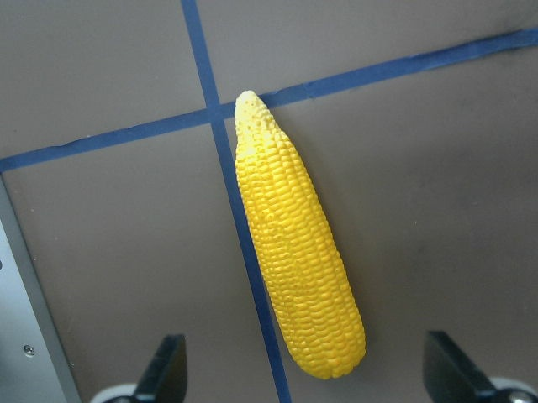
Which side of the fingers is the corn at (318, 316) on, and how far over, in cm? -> right: 1.5 cm
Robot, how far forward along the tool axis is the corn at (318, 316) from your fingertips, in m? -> roughly 0.067 m
